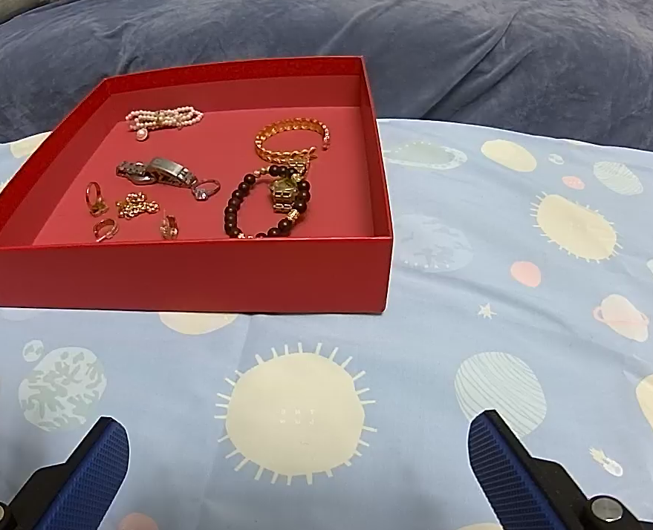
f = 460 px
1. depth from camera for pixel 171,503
0.161 metres.
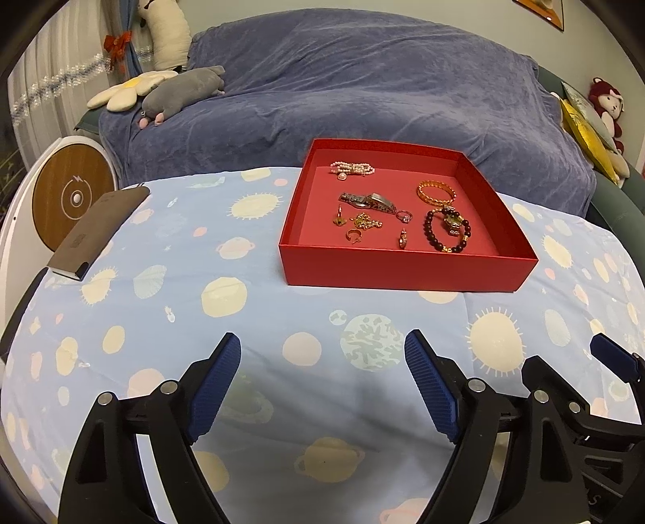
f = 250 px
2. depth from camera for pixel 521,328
0.185 metres.
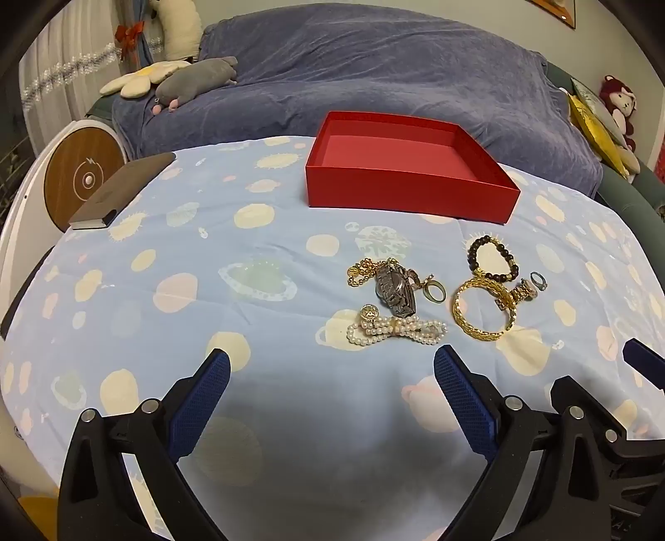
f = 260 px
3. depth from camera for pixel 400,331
0.170 metres.
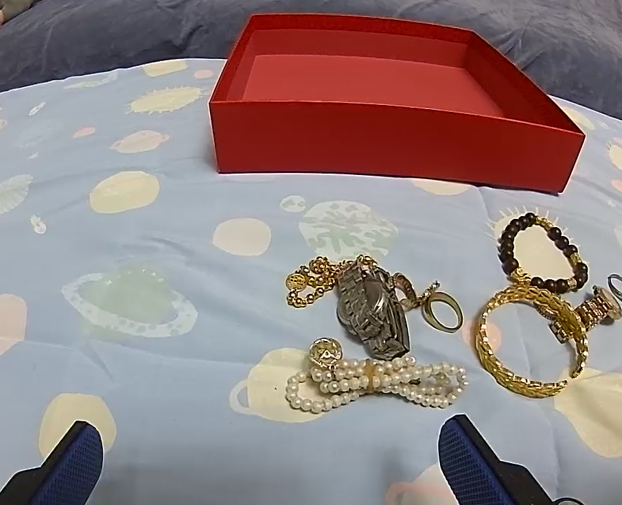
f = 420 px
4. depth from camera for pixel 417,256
0.216 metres.
